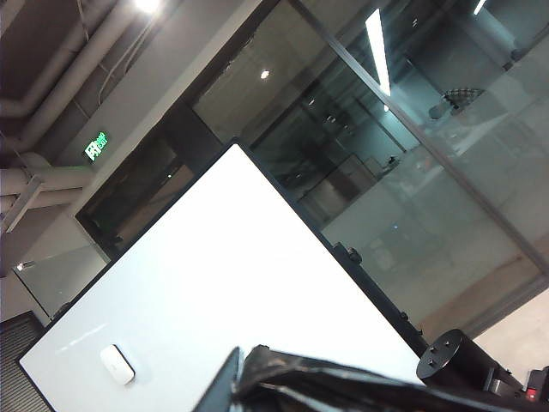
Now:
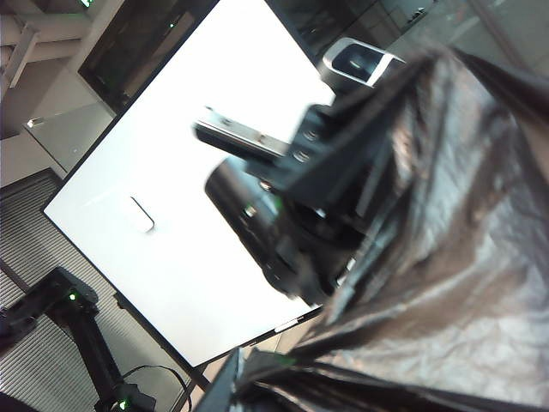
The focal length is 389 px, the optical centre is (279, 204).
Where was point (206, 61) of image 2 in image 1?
[200, 211]
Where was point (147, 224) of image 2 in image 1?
[128, 375]
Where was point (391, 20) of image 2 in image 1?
[366, 168]
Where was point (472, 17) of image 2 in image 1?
[437, 165]
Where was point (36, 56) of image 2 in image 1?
[38, 203]
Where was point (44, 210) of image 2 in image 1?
[19, 360]
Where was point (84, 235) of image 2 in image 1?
[59, 388]
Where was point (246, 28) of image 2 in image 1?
[237, 184]
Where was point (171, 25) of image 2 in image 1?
[169, 175]
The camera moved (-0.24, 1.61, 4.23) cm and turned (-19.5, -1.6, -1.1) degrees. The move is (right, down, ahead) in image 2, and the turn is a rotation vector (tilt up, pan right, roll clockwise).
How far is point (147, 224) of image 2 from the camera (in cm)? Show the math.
In image 1: (128, 375)
Lens distortion: small
With the camera's turn undone = (128, 375) rotated by (19.5, 1.6, 1.1) degrees = (150, 229)
Shift in y = 229 − 224 = 5 px, too small to triangulate
Depth by eye ≈ 131.9 cm
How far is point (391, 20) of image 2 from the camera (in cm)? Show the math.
In image 1: (366, 168)
Lens distortion: small
With the camera's turn undone = (366, 168) rotated by (19.5, 1.6, 1.1) degrees = (389, 26)
Shift in y = 26 − 20 = 6 px, too small to triangulate
Depth by eye ≈ 265.9 cm
